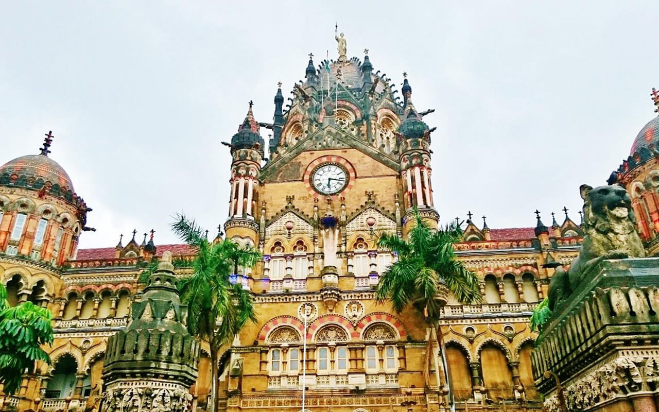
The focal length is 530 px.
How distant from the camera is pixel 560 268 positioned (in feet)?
31.5

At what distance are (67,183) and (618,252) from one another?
36.9 metres

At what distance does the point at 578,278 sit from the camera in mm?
8352

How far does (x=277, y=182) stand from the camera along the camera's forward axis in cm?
3644

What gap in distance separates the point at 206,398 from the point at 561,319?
24.5 metres

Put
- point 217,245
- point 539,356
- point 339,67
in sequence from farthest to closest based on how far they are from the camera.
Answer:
point 339,67
point 217,245
point 539,356

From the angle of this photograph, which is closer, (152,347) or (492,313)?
(152,347)

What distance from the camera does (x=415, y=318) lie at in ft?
97.3

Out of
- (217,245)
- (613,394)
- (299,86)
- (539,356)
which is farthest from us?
(299,86)

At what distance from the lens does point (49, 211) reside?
34562 mm

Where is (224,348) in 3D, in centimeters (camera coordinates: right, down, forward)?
(-592, 800, 2986)

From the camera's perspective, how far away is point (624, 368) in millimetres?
6445

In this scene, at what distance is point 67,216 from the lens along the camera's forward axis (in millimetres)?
35312

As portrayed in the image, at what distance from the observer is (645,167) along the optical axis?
103 ft

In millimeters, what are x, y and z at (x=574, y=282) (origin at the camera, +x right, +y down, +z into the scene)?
(3927, 1227, 8523)

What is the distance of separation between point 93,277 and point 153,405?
1090 inches

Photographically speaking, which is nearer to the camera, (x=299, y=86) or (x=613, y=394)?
(x=613, y=394)

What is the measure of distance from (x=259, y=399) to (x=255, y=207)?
12687 mm

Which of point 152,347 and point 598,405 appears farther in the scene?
point 152,347

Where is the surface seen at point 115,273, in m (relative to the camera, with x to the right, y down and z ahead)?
(-13.79, 4.33, 34.25)

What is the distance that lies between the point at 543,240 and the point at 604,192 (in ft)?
83.6

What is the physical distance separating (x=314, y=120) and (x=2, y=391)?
3111 cm

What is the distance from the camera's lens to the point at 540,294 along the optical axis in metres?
30.9
